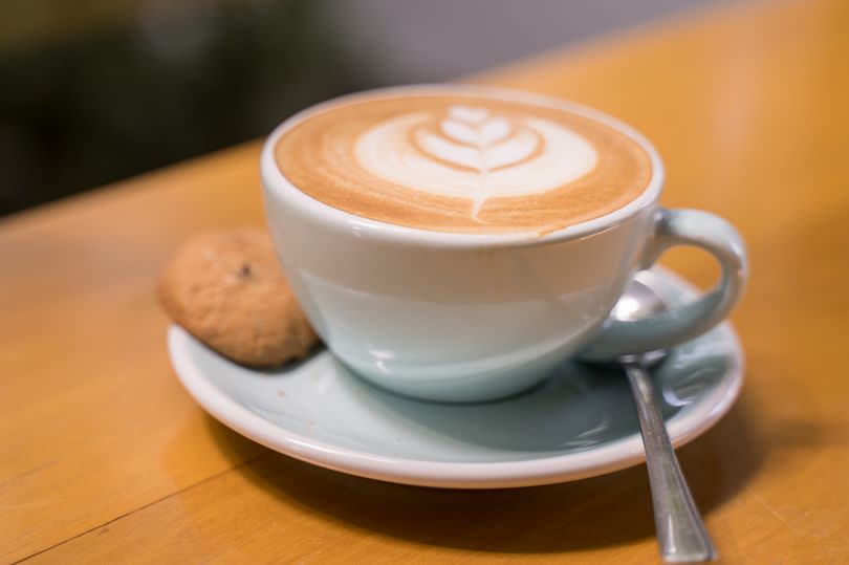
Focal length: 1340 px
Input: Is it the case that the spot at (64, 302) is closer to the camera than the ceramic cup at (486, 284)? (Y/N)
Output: N
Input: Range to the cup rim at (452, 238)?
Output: 0.314 m
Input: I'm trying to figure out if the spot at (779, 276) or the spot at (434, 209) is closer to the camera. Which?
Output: the spot at (434, 209)
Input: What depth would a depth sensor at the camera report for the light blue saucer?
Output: 0.354 m
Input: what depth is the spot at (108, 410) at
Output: 0.370 m
